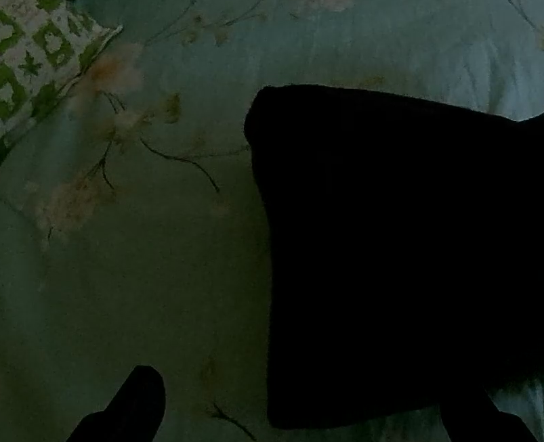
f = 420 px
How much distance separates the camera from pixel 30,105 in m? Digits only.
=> 0.32
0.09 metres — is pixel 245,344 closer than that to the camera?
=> no
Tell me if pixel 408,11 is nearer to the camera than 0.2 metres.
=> no
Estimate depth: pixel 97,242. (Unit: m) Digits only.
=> 0.25
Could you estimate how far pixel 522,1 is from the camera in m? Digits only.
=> 0.35
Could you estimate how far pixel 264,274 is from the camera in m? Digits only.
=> 0.23
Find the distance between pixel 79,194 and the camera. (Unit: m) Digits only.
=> 0.28
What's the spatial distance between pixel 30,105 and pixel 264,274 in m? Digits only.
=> 0.27
